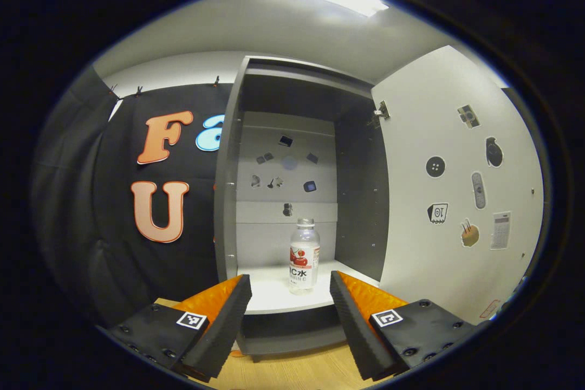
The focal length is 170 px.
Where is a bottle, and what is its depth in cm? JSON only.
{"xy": [304, 253], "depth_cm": 33.2}
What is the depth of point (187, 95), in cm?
71.9
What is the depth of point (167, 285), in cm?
58.8
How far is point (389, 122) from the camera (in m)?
0.348
